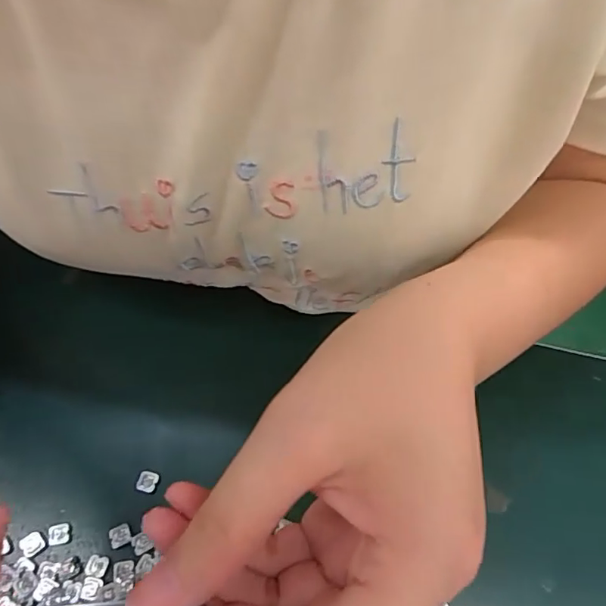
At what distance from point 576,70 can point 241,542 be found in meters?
0.191

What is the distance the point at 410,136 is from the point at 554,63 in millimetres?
55

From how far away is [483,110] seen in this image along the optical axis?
190 millimetres

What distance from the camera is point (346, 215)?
0.212 m

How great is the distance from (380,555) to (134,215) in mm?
181

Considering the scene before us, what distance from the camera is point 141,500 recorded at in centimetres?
26.6

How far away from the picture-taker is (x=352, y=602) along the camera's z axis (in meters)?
0.101

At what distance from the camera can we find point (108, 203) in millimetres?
225

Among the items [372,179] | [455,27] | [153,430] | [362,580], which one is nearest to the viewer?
[362,580]

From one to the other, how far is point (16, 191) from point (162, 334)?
13.7cm

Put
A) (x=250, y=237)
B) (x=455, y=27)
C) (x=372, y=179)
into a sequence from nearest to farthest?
(x=455, y=27) < (x=372, y=179) < (x=250, y=237)

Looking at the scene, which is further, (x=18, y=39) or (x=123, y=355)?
(x=123, y=355)

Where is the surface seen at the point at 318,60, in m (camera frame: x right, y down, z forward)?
(0.006, -0.083, 0.185)

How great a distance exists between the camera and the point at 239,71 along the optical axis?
0.189m

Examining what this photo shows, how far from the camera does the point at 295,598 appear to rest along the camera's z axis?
0.128 metres

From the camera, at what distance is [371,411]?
0.122 metres

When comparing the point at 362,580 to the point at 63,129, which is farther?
the point at 63,129

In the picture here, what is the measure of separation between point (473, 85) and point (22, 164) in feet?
0.574

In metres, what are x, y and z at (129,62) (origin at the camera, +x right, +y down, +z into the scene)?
(-0.060, -0.082, 0.191)

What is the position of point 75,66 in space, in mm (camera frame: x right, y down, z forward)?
(-80, -82, 195)

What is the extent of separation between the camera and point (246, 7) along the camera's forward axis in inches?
6.99

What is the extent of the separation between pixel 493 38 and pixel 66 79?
0.151 m

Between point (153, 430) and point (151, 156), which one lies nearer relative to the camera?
point (151, 156)
